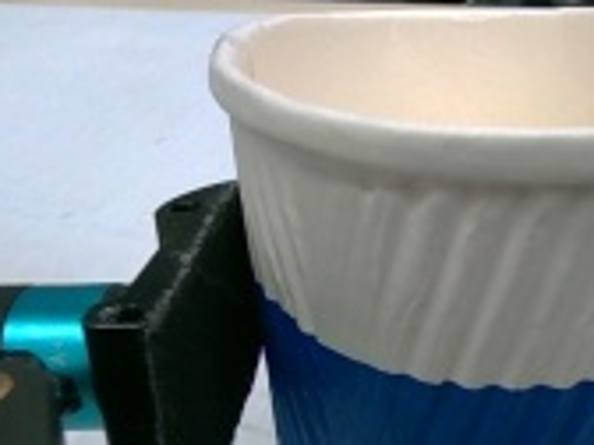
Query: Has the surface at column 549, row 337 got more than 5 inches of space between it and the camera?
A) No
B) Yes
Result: A
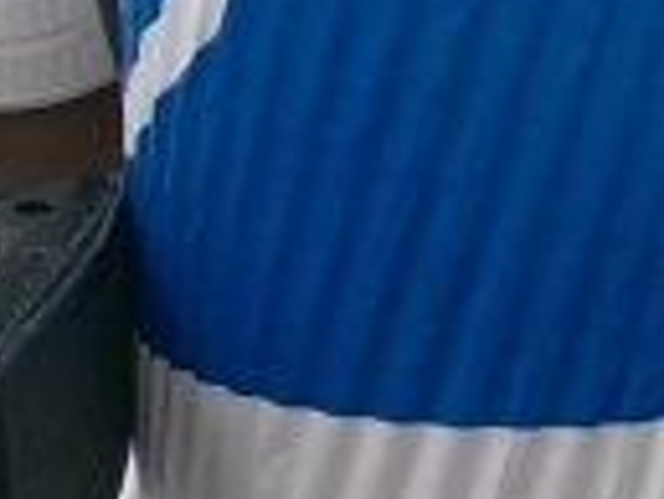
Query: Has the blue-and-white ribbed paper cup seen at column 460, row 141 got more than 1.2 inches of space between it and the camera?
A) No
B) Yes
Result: B
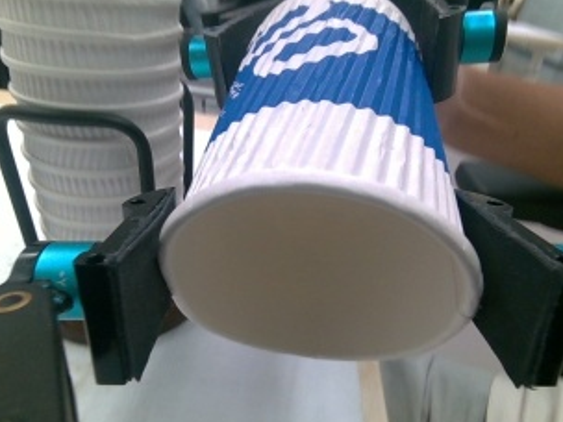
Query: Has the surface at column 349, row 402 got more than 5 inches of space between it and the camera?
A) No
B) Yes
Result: B
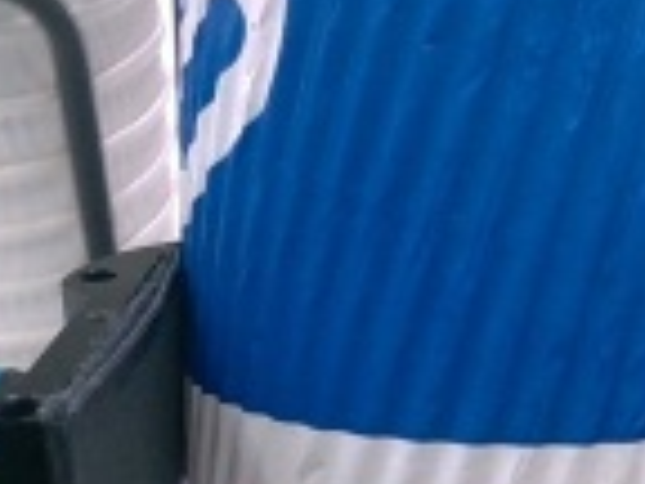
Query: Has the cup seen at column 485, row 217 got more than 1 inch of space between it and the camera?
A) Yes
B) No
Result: A
